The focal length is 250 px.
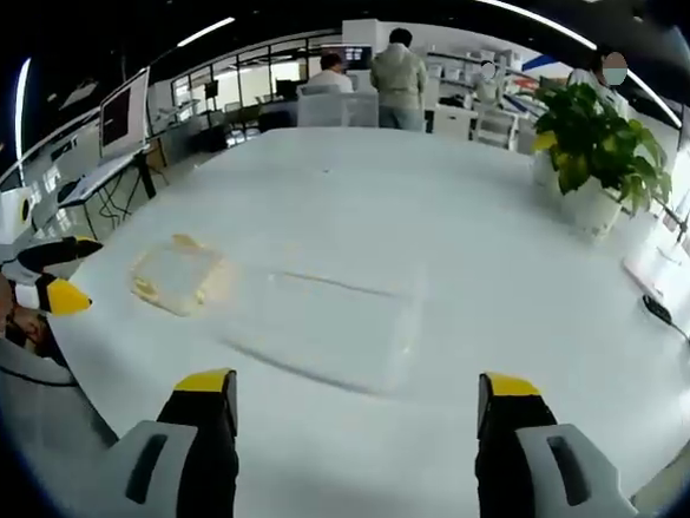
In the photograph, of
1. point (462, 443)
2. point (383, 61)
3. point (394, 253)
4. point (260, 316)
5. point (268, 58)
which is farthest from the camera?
point (268, 58)

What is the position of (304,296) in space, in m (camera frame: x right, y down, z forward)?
(-0.043, 0.041, 0.266)

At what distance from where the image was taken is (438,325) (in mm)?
231

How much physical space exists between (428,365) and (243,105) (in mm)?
5197

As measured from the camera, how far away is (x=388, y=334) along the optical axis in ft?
0.743

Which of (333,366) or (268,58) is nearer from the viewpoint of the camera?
(333,366)

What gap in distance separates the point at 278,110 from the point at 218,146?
143.1cm

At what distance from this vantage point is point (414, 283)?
275 millimetres

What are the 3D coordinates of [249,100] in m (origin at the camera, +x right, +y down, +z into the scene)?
(-1.847, -3.038, 3.848)

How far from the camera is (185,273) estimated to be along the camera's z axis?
300 mm

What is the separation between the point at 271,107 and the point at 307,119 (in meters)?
3.096

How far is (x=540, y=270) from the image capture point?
28.2 centimetres

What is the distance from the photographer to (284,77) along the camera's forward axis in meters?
3.705

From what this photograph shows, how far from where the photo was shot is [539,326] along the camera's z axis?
21.4 centimetres

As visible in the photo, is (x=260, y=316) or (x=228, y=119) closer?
(x=260, y=316)

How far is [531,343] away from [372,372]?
174 millimetres

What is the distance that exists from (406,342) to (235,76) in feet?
17.880

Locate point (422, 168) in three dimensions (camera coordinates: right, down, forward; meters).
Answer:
(0.193, -0.228, 0.575)

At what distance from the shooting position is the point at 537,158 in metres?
0.528

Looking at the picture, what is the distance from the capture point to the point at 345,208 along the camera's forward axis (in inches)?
16.31

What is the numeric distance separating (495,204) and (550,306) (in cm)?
26.4

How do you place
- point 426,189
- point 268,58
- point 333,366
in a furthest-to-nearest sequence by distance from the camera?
point 268,58 → point 426,189 → point 333,366

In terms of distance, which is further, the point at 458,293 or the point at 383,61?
the point at 383,61
